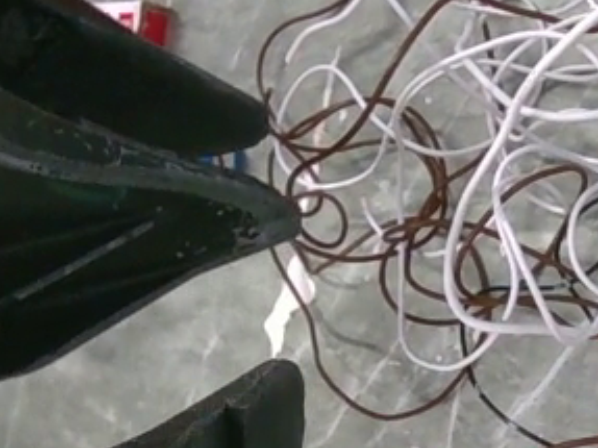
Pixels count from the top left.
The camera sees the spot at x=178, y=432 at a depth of 4.5 inches.
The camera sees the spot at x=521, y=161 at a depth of 11.1 inches.
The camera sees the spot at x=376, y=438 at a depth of 12.2 inches.
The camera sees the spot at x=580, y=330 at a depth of 10.1 inches.
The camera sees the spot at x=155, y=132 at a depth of 9.5 inches.
